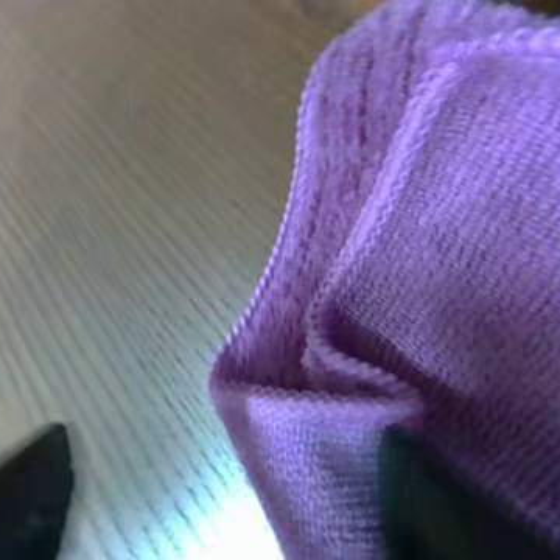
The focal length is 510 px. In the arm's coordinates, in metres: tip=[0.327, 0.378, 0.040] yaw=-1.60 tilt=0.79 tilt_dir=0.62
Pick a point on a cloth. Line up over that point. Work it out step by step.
Cloth: pixel (484, 310)
Spot straight below the gripper: (228, 460)
Error right in the picture ≈ 0.045 m
Error up in the picture ≈ 0.028 m
Picture right, in the arm's axes = (cos(yaw), sin(yaw)) = (cos(-1.60), sin(-1.60)) = (-0.029, -1.000)
Picture up, in the arm's axes = (-sin(yaw), cos(yaw)) = (1.000, -0.029)
Move = error right × picture right + error up × picture up = 0.045 × (-0.029, -1.000) + 0.028 × (1.000, -0.029) = (0.027, -0.046) m
New position = tip + move = (0.327, 0.378) + (0.027, -0.046) = (0.354, 0.332) m
Length of the move = √(0.027² + (-0.046)²) = 0.053 m
Already lined up (within 0.02 m)? 0.053 ≥ 0.02, so no
